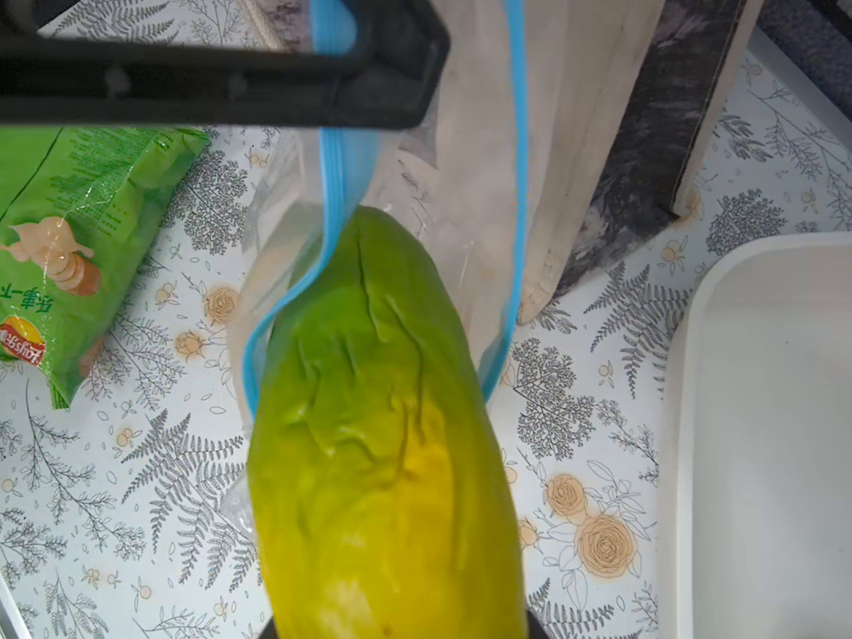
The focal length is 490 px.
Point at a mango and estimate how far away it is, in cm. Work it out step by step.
Pixel: (376, 468)
Endpoints: (255, 527), (504, 474)
Apparent size = √((504 − 255)² + (527 − 474)²) = 255 px
Actual size ≈ 4.3 cm
Depth = focal length × actual size ÷ apparent size = 490 × 4.3 ÷ 255 = 8.3 cm
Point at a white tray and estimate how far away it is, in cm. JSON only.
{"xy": [806, 489], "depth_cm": 33.7}
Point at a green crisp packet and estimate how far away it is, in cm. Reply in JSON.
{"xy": [33, 235], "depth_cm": 33.1}
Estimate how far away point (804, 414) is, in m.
0.34
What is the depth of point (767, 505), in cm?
33.7
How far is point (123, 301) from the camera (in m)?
0.38
